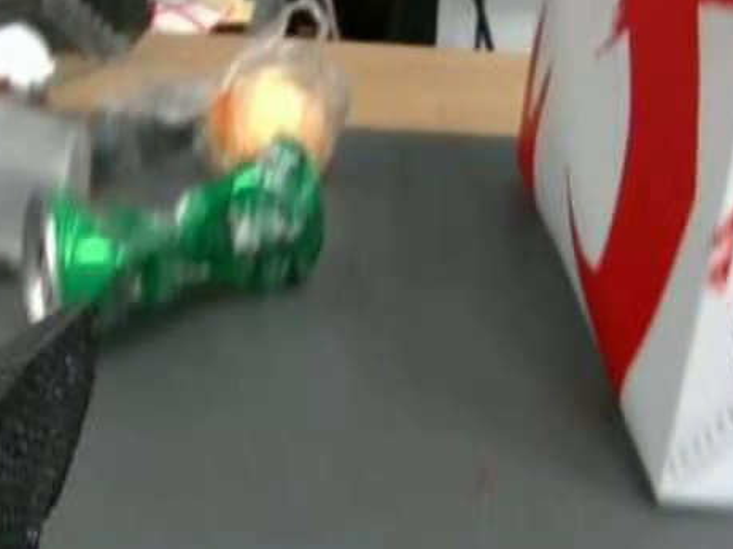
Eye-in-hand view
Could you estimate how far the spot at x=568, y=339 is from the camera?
~14.5 in.
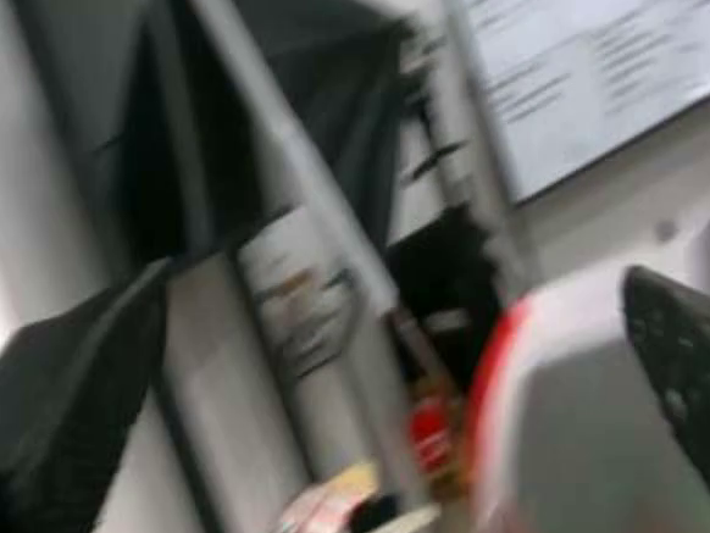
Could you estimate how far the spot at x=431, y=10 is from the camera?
~99.8 in.
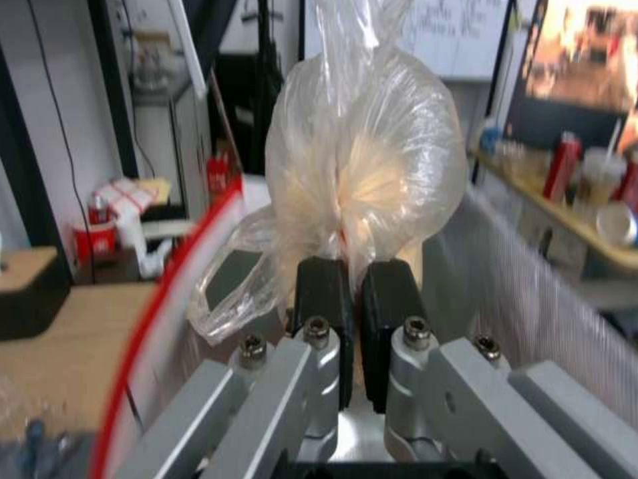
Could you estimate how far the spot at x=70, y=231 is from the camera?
~36.1 in.
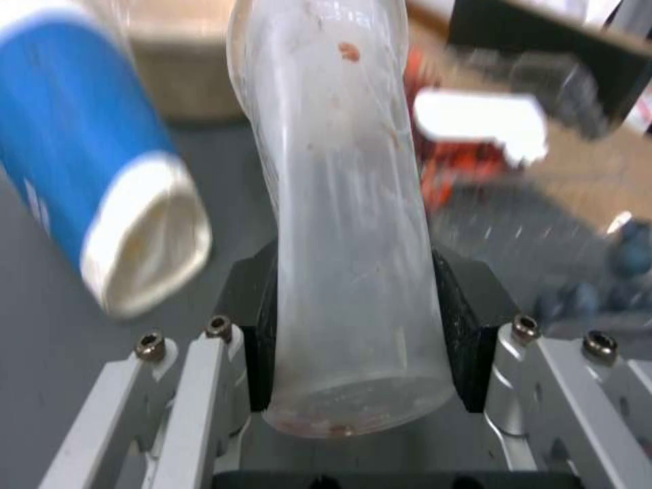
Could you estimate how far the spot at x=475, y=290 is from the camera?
~3.8 in.
